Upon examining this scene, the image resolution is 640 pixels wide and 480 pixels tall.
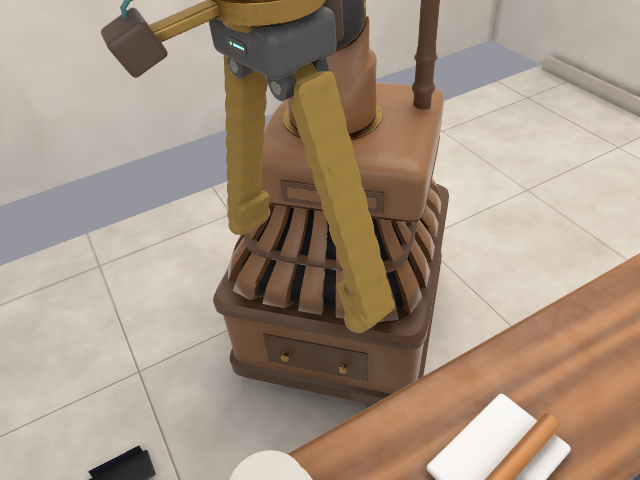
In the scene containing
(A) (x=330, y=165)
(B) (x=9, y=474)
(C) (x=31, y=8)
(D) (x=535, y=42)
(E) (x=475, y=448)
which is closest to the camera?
(A) (x=330, y=165)

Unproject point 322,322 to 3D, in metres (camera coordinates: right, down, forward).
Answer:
(0.006, 0.186, 1.223)

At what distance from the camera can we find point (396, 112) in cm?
114.7

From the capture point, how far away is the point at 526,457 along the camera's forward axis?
1.786 ft

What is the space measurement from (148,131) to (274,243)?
1334 mm

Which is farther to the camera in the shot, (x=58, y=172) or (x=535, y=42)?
(x=535, y=42)

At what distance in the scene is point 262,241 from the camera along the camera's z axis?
1229 millimetres

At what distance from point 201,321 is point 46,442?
0.516m

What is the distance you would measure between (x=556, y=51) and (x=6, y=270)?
258.8 centimetres

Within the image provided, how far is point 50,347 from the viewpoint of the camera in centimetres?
163.9

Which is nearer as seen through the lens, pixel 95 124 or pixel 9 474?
pixel 9 474

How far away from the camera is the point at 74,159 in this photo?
2.210m

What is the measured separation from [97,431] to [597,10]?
8.336ft

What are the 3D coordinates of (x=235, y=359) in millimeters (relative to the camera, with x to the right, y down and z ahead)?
(-227, 321, 1457)

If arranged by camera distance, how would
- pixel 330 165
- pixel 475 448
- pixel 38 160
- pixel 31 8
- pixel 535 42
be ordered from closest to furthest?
1. pixel 330 165
2. pixel 475 448
3. pixel 31 8
4. pixel 38 160
5. pixel 535 42

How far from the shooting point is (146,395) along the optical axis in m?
1.500

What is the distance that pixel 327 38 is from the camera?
0.324 metres

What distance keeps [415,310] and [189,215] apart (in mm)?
1117

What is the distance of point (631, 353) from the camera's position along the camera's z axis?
0.656m

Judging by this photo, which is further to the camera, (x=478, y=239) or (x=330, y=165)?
(x=478, y=239)

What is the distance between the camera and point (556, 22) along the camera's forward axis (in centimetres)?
258.8

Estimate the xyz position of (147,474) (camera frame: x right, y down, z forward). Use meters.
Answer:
(-0.423, 0.575, 1.330)

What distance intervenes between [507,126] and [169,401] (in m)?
1.780
